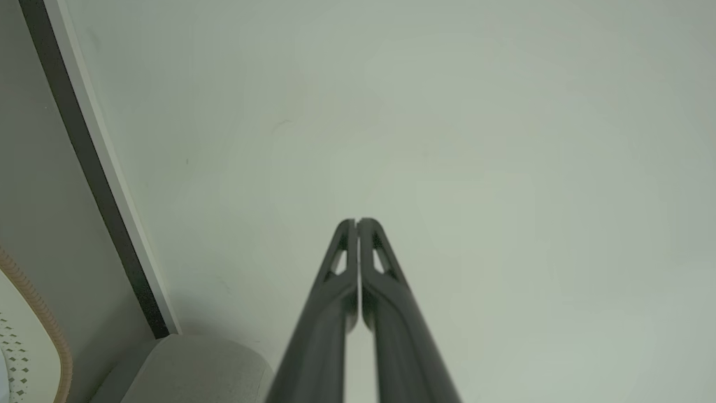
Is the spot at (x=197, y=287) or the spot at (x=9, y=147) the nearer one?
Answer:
The spot at (x=9, y=147)
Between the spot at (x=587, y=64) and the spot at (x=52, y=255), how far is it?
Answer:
35.3 inches
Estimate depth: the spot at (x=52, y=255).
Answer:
20.9 inches
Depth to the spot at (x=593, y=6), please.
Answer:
19.0 inches
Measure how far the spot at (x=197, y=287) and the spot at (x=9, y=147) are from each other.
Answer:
16.4 inches
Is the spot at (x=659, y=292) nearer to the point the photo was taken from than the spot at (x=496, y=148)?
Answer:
Nope
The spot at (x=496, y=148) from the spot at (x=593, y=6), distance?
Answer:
9.3 inches
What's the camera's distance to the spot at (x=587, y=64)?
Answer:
20.4 inches
